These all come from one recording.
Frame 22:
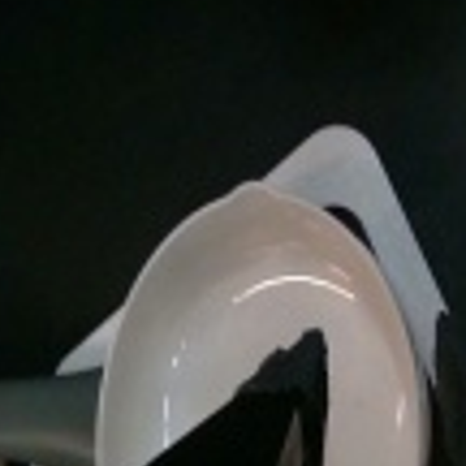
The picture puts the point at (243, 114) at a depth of 305 millimeters.
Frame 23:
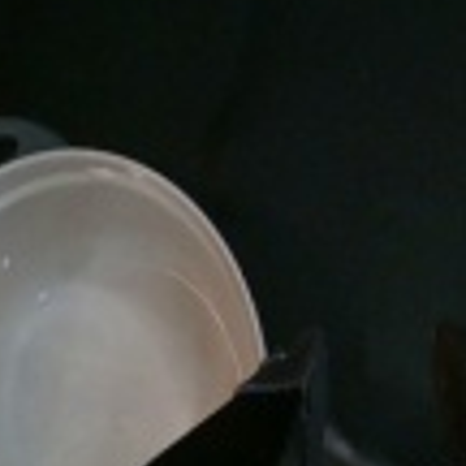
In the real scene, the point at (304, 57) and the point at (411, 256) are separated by 75 millimeters, point to point.
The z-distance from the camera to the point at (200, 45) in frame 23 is 288 millimeters.
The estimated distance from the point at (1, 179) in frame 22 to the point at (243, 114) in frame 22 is 132 millimeters.
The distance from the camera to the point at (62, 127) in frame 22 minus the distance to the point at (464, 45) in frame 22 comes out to 80 millimeters.
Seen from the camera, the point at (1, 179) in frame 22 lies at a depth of 360 millimeters.
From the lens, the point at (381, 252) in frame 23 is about 256 millimeters away.
